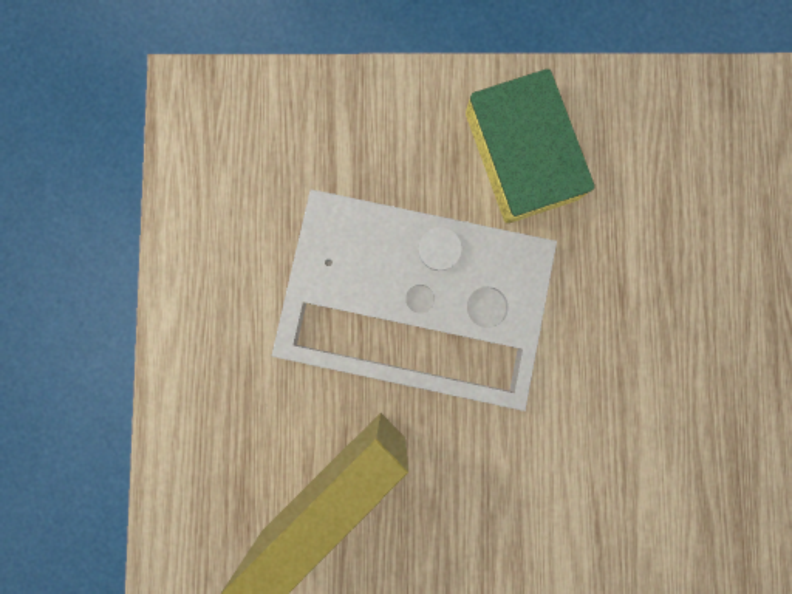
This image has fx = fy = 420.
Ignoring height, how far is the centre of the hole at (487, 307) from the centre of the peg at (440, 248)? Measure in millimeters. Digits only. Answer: 55
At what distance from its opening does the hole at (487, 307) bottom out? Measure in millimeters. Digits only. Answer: 7
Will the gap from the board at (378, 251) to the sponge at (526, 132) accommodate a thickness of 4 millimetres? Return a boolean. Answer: true
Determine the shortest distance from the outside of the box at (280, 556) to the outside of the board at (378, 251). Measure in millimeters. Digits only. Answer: 25
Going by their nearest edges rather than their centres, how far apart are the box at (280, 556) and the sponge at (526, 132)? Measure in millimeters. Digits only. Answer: 172
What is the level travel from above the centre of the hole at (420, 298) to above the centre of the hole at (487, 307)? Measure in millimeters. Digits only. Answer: 50
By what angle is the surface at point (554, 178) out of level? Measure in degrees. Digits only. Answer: 0
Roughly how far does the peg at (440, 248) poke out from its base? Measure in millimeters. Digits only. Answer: 7
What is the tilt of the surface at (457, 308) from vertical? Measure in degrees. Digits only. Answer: 90
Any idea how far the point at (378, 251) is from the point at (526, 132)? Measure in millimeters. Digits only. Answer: 137
